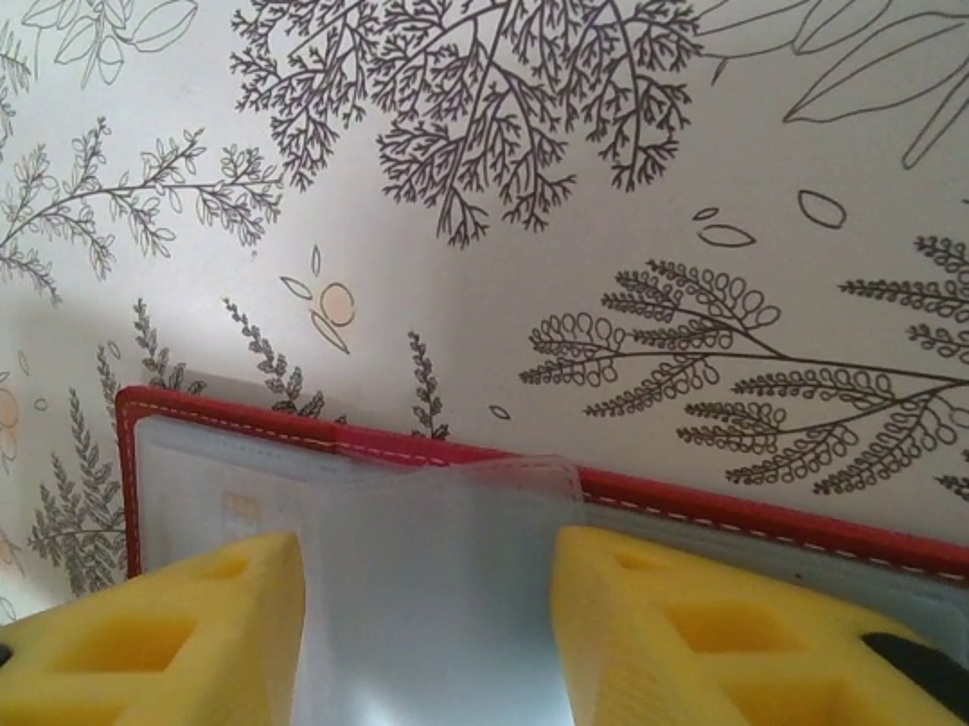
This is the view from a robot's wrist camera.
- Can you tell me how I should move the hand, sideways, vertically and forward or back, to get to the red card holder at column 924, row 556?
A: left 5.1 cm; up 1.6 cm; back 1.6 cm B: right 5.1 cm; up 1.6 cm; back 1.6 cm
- B
